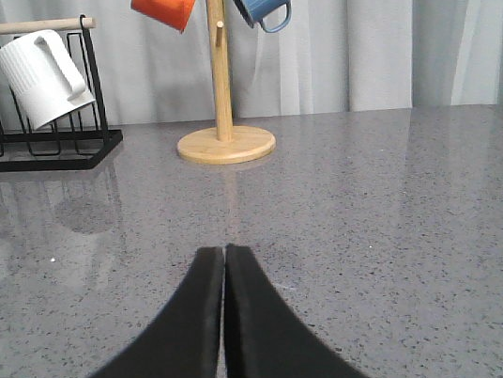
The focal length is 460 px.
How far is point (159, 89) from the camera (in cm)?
79.8
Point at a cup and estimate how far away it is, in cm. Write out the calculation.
Location: (47, 83)
Opposite edges: (14, 92), (71, 60)
Size in the image = √((71 - 14)² + (92 - 60)²) = 65 px
Real size ≈ 7.7 cm
Distance = focal length × real size / size in the image = 460 × 7.7 / 65 = 54.5 cm
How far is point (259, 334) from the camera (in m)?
0.075
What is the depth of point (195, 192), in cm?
49.7
